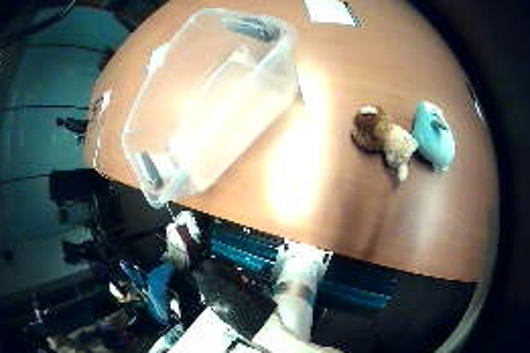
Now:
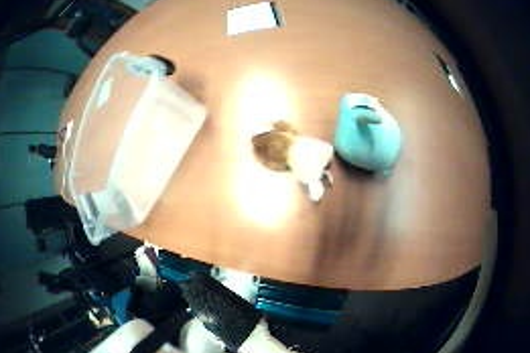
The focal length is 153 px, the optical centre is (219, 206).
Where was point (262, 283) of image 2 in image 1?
[333, 262]
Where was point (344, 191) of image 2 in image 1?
[413, 180]
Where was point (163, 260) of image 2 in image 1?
[216, 234]
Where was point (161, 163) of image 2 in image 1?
[254, 123]
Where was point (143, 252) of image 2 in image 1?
[174, 228]
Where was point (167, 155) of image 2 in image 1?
[262, 116]
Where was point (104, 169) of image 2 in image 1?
[162, 131]
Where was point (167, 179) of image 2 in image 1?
[248, 144]
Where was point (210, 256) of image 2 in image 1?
[285, 231]
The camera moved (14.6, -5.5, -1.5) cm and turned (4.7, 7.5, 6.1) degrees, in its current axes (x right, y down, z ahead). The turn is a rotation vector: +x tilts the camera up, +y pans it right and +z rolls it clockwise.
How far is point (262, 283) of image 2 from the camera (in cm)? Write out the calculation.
In image 1: (333, 262)
Lens distortion: too large to triangulate
Depth ≈ 37.2 cm
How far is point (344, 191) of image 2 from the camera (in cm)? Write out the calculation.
In image 1: (413, 180)
Lens distortion: too large to triangulate
Depth ≈ 23.3 cm
